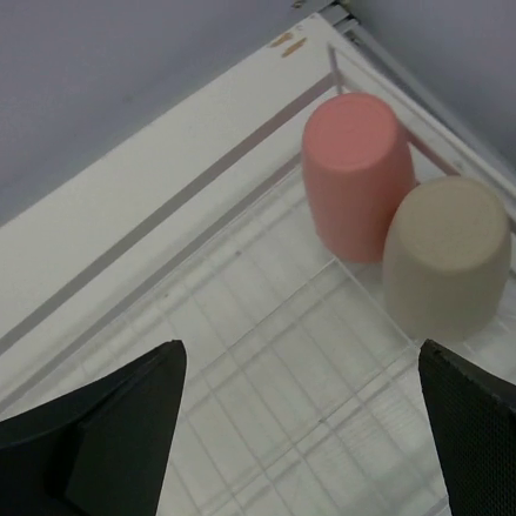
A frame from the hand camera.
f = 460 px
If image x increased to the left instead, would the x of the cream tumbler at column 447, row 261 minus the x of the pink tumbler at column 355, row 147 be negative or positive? negative
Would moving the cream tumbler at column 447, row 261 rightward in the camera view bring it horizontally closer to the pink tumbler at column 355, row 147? no
